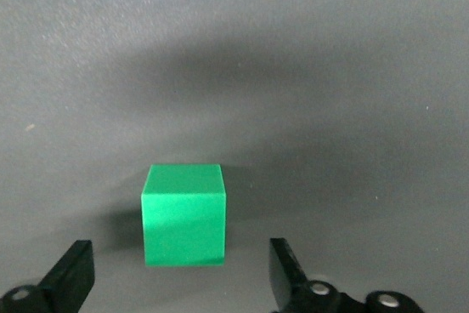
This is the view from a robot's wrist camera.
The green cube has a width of 3.5 cm.
